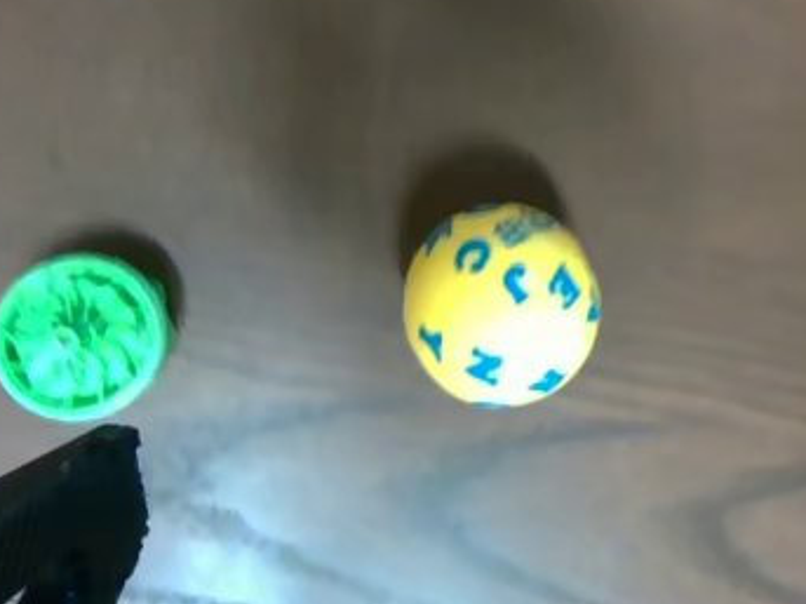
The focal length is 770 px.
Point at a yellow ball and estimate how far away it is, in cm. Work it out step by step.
Pixel: (504, 292)
Edge pixels: (502, 205), (502, 405)
Size in the image = 405 - 205 = 200 px
True size ~ 6.2 cm
Distance = focal length * true size / size in the image = 770 * 6.2 / 200 = 23.9 cm
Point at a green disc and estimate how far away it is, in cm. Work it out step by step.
Pixel: (81, 327)
Edge pixels: (16, 399), (139, 276)
Size in the image = sqrt((139 - 16)**2 + (399 - 276)**2) = 174 px
True size ~ 5.2 cm
Distance = focal length * true size / size in the image = 770 * 5.2 / 174 = 23.0 cm
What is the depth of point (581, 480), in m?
0.293
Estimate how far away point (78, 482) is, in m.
0.083
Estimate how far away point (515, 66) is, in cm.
30.0
